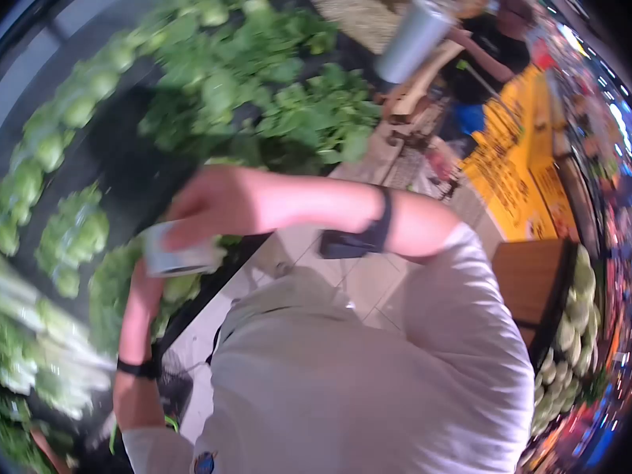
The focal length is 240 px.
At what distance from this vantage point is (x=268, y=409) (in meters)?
0.211

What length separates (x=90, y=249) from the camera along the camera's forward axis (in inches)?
16.90

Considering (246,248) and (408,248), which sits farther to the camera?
(246,248)

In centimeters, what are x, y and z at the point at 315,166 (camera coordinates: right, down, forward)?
(-0.1, -22.1, 74.9)

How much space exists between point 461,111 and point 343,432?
146.7 centimetres

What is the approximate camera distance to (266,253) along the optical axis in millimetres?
1427

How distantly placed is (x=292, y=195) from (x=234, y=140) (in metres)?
0.491

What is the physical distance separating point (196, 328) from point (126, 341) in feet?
4.260

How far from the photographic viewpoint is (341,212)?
0.227 m

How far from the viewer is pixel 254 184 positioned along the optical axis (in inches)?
7.45

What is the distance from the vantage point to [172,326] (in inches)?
25.22

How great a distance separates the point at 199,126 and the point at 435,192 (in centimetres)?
125.7

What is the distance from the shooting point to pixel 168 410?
86.6 cm

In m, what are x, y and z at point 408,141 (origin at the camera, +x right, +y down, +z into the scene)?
(0.549, -0.558, 1.277)

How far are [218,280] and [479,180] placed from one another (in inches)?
71.02

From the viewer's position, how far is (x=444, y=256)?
260 millimetres

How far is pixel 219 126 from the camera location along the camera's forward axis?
0.511 m

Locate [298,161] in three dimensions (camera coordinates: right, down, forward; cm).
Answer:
(-5.2, -22.8, 71.0)

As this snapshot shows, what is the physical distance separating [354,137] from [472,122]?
0.853 m
